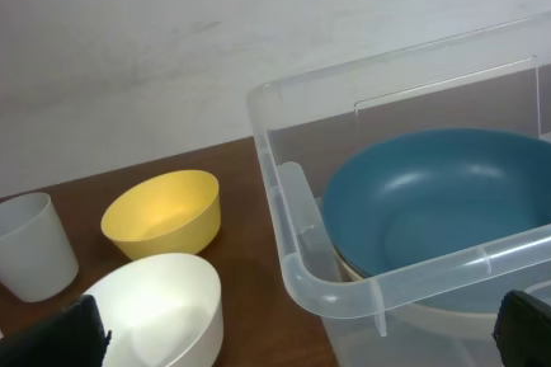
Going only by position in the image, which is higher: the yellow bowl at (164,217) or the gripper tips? The yellow bowl at (164,217)
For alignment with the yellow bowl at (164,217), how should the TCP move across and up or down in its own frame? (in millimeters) Left 153 mm, down 171 mm
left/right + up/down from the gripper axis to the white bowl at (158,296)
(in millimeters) Left 121 mm, down 171 mm
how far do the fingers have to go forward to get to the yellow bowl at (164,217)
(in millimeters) 307 mm
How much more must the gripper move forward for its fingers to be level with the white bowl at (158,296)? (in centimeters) 18.8 cm
